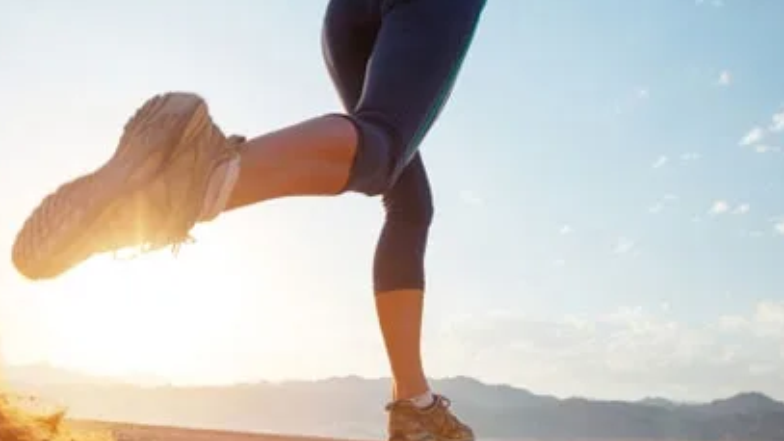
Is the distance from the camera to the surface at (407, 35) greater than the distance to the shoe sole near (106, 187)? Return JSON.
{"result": true}

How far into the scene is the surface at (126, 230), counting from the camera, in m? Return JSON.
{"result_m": 0.778}

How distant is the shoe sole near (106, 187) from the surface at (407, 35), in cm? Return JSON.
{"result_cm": 38.6}

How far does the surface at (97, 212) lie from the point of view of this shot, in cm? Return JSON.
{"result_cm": 76.0}

